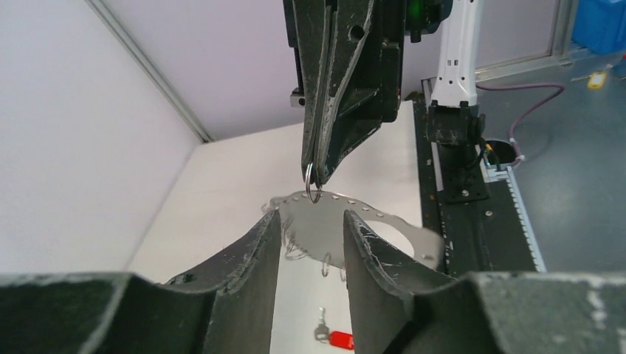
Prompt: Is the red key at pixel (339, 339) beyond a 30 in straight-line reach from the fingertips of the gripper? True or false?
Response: False

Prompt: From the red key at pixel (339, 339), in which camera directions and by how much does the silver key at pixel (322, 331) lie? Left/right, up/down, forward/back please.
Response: 1.0 in left; 0.1 in up; 0.7 in forward

